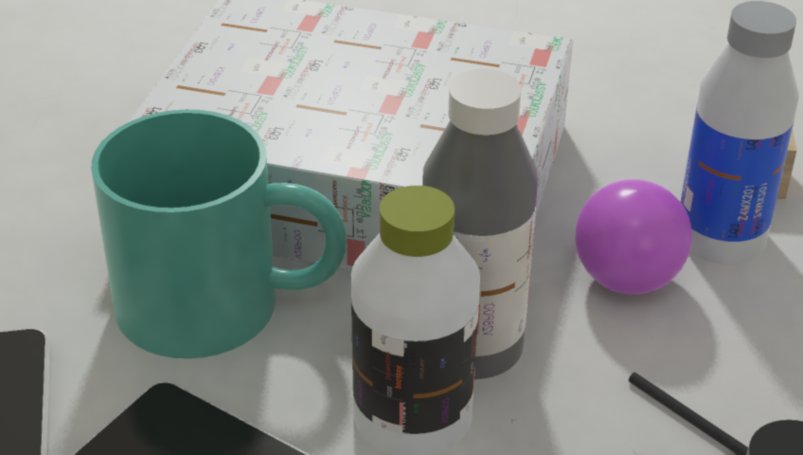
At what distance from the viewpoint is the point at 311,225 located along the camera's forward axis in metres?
0.70

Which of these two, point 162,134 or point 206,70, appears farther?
point 206,70

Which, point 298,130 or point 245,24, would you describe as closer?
point 298,130

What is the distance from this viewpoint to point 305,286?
0.67m

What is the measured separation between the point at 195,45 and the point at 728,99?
0.949 feet

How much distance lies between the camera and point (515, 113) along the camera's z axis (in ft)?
1.90

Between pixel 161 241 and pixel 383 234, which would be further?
pixel 161 241

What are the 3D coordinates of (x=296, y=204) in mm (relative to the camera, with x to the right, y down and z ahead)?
(-48, -11, 637)

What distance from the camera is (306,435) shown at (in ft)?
2.04

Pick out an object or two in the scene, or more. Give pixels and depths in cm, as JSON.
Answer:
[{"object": "mug", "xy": [199, 251], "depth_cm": 62.1}]

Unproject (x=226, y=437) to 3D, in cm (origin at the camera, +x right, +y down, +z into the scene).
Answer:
(-7.6, 9.1, 61.0)

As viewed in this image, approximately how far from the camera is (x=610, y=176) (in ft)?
2.54

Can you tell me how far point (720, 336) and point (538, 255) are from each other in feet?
0.34

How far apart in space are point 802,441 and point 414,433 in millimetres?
214

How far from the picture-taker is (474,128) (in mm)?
575

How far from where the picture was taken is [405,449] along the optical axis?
24.03 inches

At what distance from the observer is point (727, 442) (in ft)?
2.02

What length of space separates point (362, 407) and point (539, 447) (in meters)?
0.08
